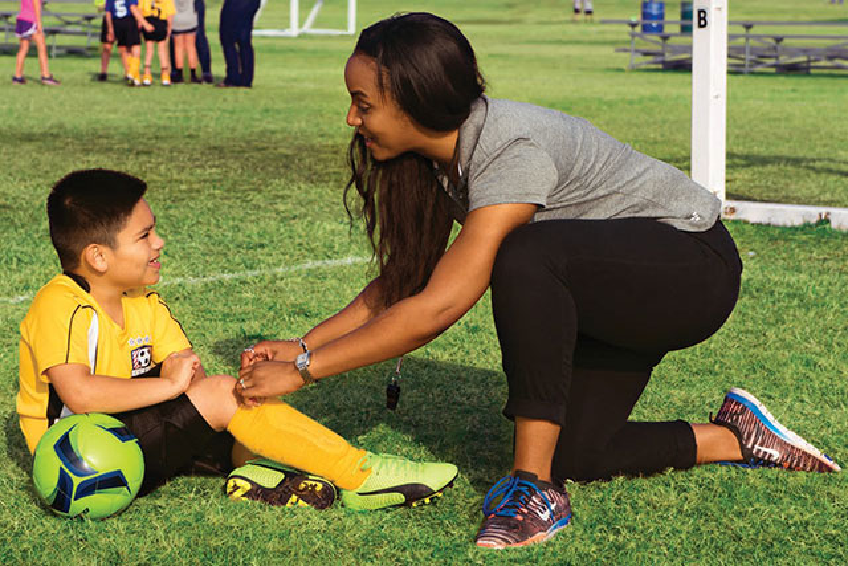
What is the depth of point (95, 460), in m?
3.162
